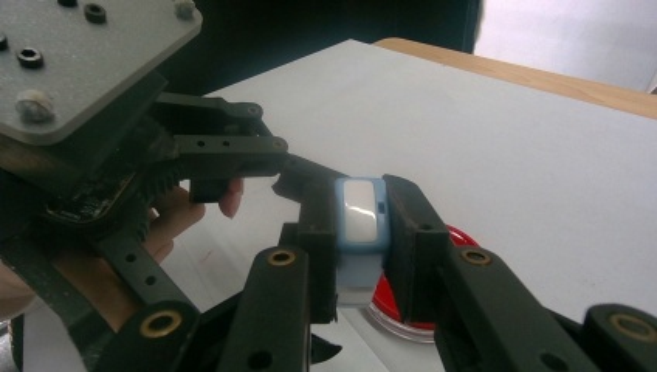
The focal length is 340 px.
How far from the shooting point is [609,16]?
123.1cm

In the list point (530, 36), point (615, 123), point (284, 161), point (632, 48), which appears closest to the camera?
point (284, 161)

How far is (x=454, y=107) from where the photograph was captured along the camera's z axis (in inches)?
14.39

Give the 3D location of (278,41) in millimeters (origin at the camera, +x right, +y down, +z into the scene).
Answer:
(-170, -494, 1148)

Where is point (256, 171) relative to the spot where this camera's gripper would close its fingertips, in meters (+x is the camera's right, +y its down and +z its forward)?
(-0.040, -0.013, 0.034)

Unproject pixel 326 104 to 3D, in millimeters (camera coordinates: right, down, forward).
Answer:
(-2, -98, 407)

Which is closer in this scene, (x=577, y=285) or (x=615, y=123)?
(x=577, y=285)

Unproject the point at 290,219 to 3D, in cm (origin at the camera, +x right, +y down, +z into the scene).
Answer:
(-2.9, 2.7, 26.6)

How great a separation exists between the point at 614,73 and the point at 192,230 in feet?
5.450

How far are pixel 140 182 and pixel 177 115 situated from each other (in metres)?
0.037

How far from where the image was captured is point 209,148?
0.443 feet

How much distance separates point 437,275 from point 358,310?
0.451 ft

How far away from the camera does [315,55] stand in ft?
1.753

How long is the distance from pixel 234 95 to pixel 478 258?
1.443ft

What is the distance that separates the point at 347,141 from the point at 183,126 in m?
0.210

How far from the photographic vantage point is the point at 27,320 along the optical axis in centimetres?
22.4

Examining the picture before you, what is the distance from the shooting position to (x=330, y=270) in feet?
0.249

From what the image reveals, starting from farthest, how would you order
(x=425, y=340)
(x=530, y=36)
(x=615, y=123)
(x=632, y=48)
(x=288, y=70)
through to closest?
1. (x=530, y=36)
2. (x=632, y=48)
3. (x=288, y=70)
4. (x=615, y=123)
5. (x=425, y=340)

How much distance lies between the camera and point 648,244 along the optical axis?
0.209 metres

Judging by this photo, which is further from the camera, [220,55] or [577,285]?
[220,55]

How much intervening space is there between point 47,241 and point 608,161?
0.357m

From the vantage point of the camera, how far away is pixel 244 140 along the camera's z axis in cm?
14.4

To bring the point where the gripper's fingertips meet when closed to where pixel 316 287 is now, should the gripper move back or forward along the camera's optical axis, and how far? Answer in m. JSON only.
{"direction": "back", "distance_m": 0.036}

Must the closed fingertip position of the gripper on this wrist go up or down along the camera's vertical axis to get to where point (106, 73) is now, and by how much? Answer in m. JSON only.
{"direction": "up", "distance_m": 0.037}

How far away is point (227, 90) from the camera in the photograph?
473mm

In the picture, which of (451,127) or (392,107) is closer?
(451,127)

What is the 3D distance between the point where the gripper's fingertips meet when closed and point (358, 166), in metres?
0.196
